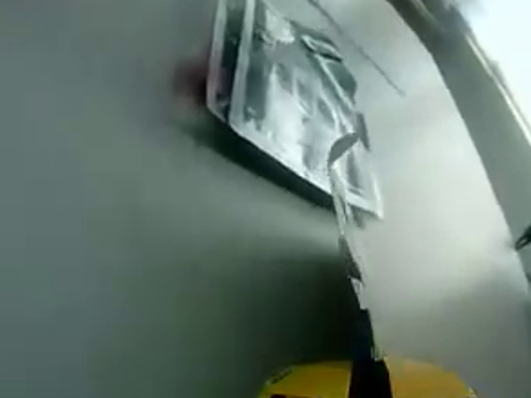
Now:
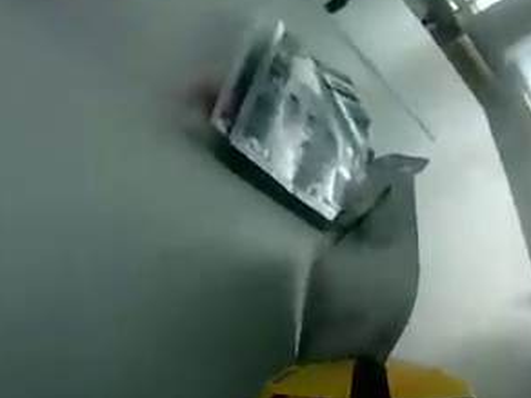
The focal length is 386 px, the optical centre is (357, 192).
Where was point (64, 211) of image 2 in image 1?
[59, 264]
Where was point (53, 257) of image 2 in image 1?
[63, 331]
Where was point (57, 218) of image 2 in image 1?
[52, 277]
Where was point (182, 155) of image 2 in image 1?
[181, 153]
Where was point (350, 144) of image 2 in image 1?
[341, 110]
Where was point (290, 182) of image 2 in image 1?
[299, 165]
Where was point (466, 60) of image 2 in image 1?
[409, 8]
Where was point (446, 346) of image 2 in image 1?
[457, 308]
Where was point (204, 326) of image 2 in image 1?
[256, 358]
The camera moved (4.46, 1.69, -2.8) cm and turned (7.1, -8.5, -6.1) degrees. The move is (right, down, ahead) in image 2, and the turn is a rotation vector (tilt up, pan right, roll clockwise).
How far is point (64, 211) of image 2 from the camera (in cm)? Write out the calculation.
Same point in image 1: (59, 264)
Lens distortion: too large to triangulate
Depth by eye ≈ 13.0 cm
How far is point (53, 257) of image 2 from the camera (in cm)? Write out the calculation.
Same point in image 1: (63, 331)
Lens distortion: too large to triangulate
Depth by eye ≈ 11.8 cm
